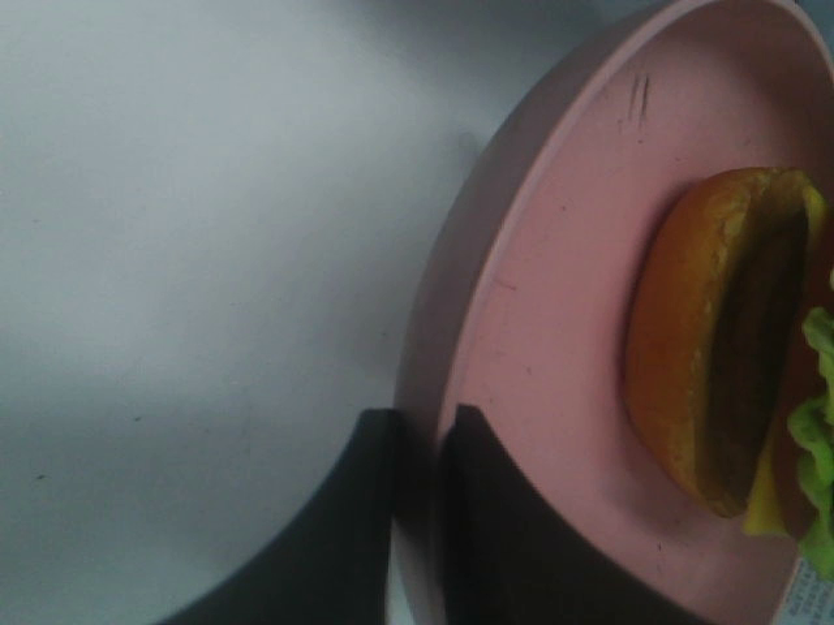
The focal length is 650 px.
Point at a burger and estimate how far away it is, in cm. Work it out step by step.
Location: (716, 340)
Endpoints: (728, 171), (728, 516)
Size in pixels = 516 - 171 = 345 px
Physical size ≈ 8.3 cm
Depth = focal length × physical size / size in pixels = 650 × 8.3 / 345 = 15.6 cm
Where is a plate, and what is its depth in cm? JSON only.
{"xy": [562, 326], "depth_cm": 15.4}
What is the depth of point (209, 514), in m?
0.25
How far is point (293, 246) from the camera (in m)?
0.25
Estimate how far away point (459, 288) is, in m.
0.10
